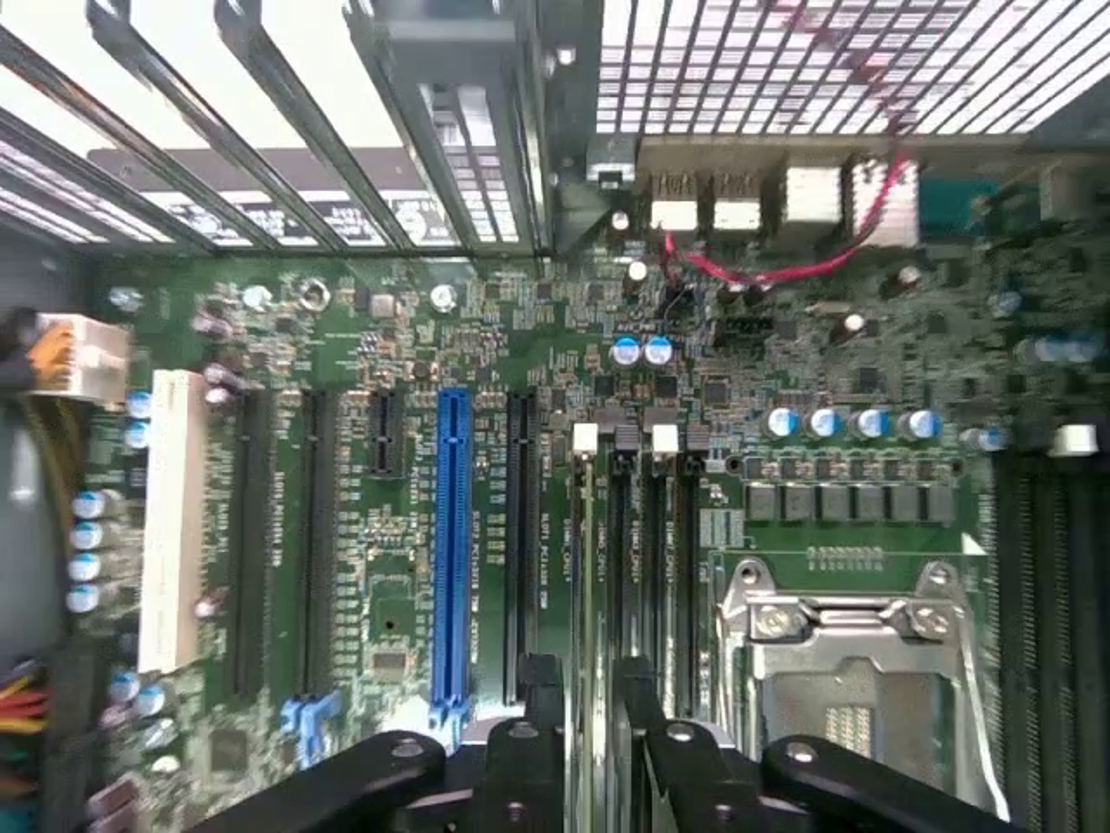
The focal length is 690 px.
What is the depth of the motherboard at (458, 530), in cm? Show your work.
True span ≈ 27.5 cm
Endpoints: (74, 536), (998, 522)
Apparent span = √((998 - 74)² + (536 - 522)²) = 924 px
Distance = focal length × true span / apparent span = 690 × 27.5 / 924 = 20.5 cm
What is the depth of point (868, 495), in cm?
19.8
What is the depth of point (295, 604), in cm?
20.5
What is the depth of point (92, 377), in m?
0.196
